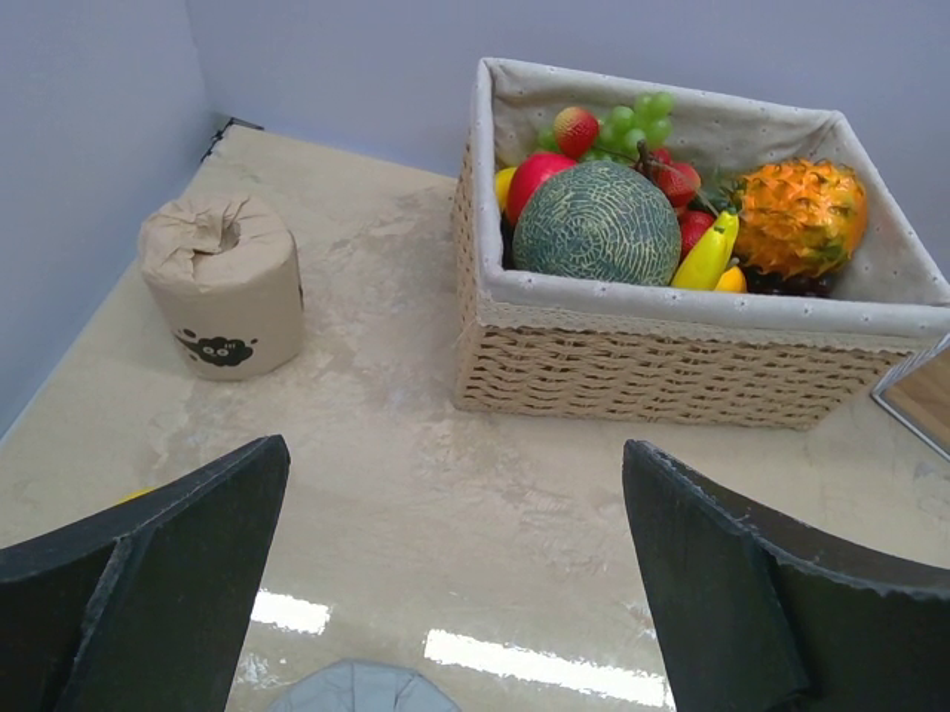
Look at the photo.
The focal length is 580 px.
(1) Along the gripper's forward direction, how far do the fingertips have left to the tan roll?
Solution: 222 mm
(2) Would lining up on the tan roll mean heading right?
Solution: no
